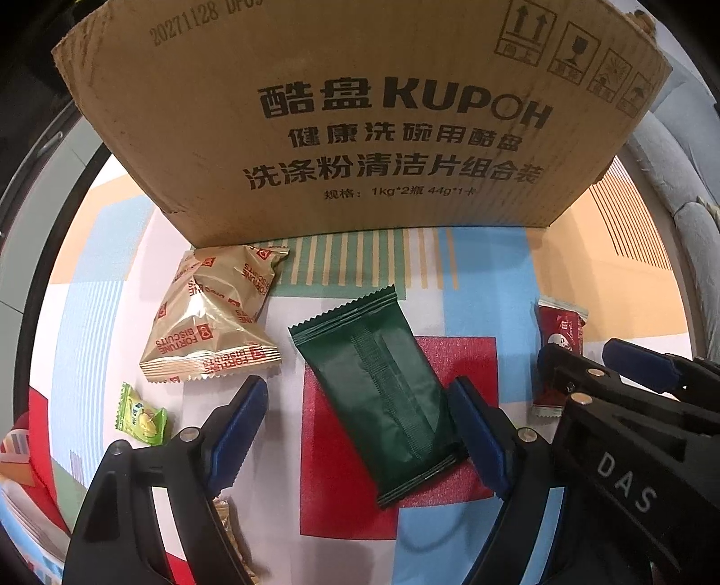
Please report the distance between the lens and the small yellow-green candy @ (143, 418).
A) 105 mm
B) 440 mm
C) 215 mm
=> A)
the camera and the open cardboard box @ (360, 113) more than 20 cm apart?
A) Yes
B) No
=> B)
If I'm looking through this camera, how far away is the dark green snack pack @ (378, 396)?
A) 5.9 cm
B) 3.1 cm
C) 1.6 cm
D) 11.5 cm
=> D)
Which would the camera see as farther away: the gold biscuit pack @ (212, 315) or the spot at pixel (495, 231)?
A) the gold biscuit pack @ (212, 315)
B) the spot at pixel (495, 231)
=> B)
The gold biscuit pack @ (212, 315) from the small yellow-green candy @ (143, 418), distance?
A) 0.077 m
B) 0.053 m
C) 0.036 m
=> A)
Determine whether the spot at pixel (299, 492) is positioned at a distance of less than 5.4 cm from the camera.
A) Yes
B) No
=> B)
